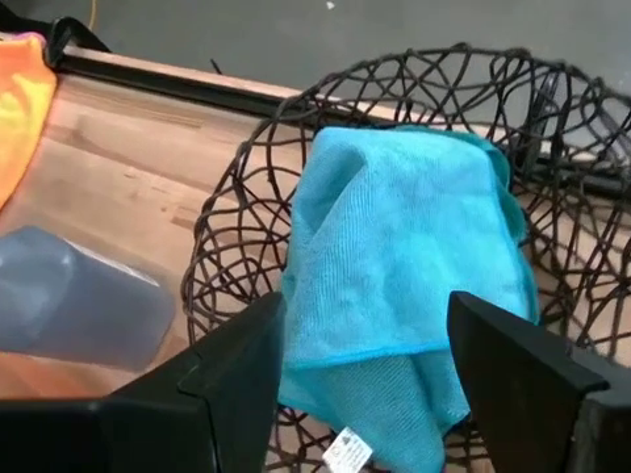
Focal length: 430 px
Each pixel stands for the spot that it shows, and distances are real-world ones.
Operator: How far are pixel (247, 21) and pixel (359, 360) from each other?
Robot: 1.98 m
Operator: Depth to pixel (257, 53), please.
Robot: 1.81 m
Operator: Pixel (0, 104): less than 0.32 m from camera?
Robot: no
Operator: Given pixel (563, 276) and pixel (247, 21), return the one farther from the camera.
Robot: pixel (247, 21)
